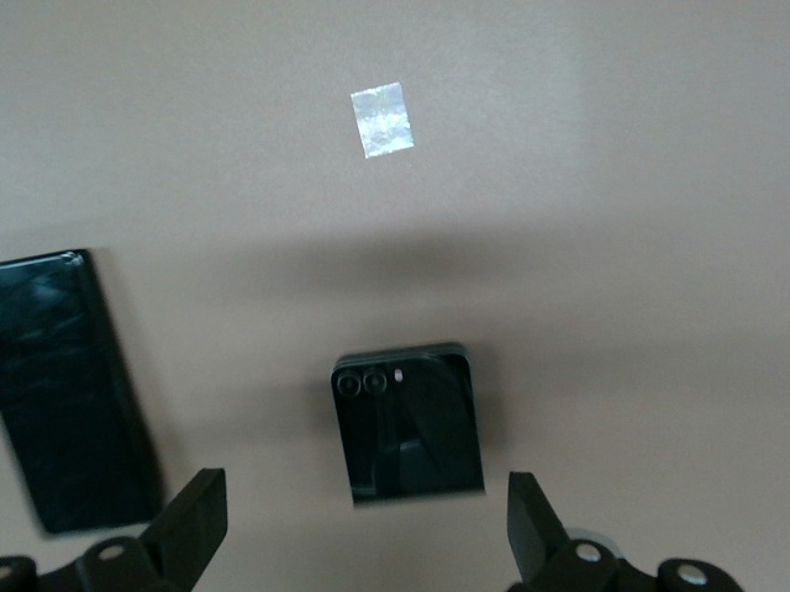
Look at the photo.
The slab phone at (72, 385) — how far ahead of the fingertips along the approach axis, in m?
roughly 0.089m
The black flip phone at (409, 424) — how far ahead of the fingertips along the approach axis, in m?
roughly 0.074m
